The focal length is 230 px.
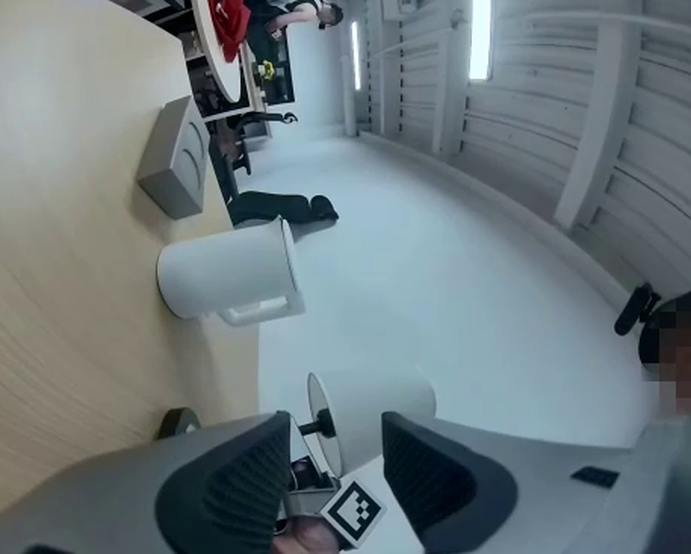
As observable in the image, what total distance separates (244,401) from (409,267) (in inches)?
40.54

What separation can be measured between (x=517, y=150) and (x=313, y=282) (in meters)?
2.359

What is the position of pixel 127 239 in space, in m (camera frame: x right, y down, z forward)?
(-0.363, -0.069, 0.292)

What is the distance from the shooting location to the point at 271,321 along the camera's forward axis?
996mm

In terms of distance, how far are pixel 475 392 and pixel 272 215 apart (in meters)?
1.463

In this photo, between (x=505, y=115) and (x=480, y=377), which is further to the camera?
(x=505, y=115)

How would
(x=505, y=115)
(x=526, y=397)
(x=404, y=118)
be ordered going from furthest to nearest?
(x=404, y=118) > (x=505, y=115) > (x=526, y=397)

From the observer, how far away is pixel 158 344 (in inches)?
12.73

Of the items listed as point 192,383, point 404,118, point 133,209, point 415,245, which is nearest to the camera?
point 133,209

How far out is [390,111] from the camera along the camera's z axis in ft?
12.555

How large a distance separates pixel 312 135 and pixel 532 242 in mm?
5440

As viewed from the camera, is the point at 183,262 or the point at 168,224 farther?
the point at 168,224

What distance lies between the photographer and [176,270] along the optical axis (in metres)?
0.354

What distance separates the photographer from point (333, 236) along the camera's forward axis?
1.528 metres

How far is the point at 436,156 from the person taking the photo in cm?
268.4

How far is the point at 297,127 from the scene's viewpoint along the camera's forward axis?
5.047 metres

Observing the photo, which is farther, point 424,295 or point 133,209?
point 424,295

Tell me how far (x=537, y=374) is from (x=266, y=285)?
41.41 inches

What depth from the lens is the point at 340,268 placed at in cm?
127.1

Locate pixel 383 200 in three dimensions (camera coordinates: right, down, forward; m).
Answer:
(0.332, -0.672, 1.965)

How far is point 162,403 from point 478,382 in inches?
37.24

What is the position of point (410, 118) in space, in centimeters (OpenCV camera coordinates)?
(115.4, -279.0, 357.9)

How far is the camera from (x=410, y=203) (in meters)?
1.905
